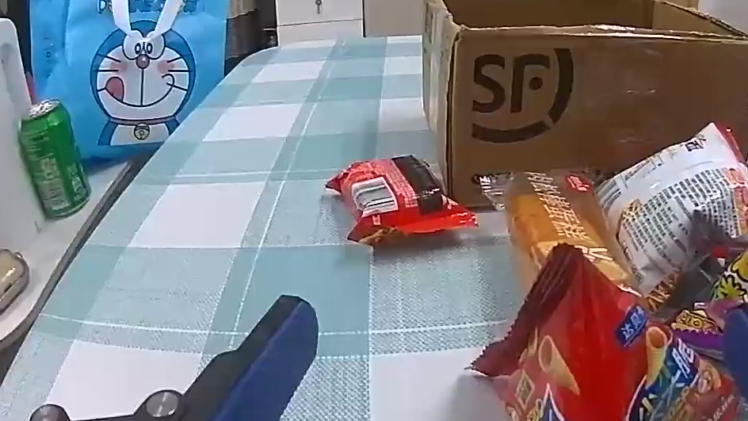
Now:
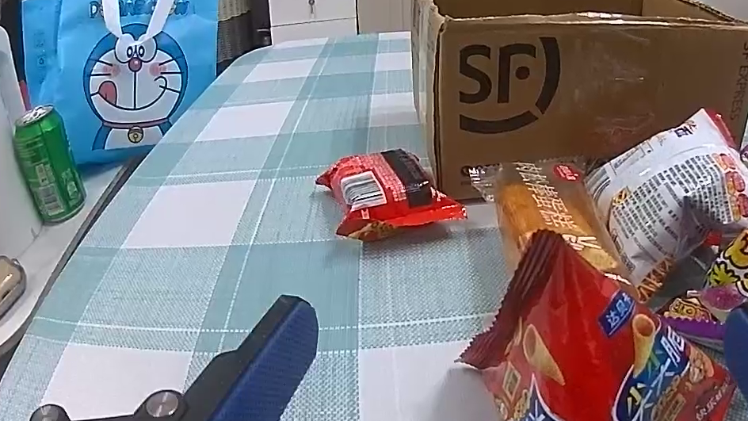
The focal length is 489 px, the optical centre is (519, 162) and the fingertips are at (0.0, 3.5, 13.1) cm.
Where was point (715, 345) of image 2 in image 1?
[720, 356]
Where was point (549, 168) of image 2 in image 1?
[560, 178]
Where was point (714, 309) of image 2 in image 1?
[720, 321]
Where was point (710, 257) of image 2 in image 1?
[717, 270]
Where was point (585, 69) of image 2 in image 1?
[598, 81]
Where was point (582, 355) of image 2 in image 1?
[597, 366]
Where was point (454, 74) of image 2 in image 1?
[468, 83]
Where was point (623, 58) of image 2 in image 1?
[635, 70]
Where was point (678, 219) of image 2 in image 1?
[688, 232]
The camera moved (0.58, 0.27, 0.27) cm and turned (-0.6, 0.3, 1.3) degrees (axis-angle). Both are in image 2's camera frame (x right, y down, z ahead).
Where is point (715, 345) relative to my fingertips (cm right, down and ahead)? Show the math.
Same point in image 1: (720, 356)
Lens distortion: too large to triangulate
Depth by eye ~ 19.0 cm
Right of the camera ~ 8.5 cm
Down from the camera ~ 8.0 cm
Offset = (right, down, depth) - fingertips = (8.5, 8.0, 19.0) - (0.0, 3.5, 13.1) = (8.5, 4.5, 5.9) cm
Between the fingers? no
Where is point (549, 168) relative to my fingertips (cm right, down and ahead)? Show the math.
Same point in image 1: (560, 178)
Lens distortion: small
Corrected for the turn = (560, 178) rotated by (0.6, -0.3, -1.3) degrees = (558, 172)
Shift in x = 558 - 549 = 9 px, too small to triangulate
Depth by eye ~ 29.4 cm
Right of the camera = (x - centre x) * depth / focal length = (549 - 519) * 29.4 / 489 = 1.8 cm
Down from the camera = (y - centre y) * depth / focal length = (168 - 162) * 29.4 / 489 = 0.4 cm
Offset = (right, down, depth) - fingertips = (1.8, 0.4, 29.4) - (0.0, 3.5, 13.1) = (1.8, -3.1, 16.3) cm
Between the fingers? no
